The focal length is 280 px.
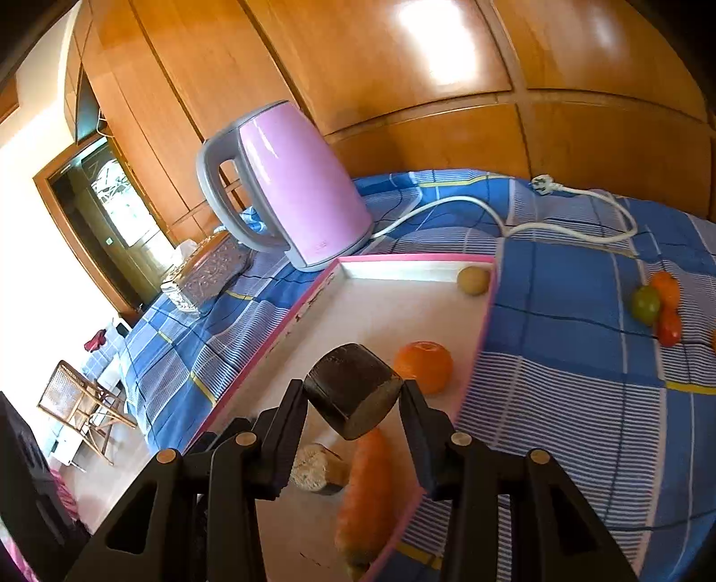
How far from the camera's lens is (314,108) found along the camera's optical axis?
42.7 cm

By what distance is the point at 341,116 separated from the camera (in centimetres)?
42.0

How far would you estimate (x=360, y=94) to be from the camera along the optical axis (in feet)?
1.213

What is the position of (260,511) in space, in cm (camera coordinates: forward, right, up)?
(15.9, -6.9, -15.1)

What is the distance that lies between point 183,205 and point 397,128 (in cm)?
95.2

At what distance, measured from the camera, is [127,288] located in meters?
2.854

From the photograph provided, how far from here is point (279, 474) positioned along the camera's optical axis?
6.8 cm

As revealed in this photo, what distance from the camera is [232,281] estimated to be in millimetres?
533

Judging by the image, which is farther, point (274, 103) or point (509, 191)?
point (509, 191)

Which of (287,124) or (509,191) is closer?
(287,124)

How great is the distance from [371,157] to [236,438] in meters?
0.518

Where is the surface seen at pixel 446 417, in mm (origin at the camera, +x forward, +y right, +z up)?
(90, 34, -38)

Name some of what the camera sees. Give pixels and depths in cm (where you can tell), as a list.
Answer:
- small tan fruit (473, 280): 22.9 cm
- pink kettle (294, 187): 32.0 cm
- green fruit (646, 304)
- carrot-like orange fruit (366, 488): 13.1 cm
- pink-rimmed tray (484, 314)

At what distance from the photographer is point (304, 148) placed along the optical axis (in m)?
0.302

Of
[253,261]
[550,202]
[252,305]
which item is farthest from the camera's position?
[253,261]

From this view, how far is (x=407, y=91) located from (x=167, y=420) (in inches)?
23.94

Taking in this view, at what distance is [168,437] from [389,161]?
0.562 metres

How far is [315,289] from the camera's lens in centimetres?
30.7
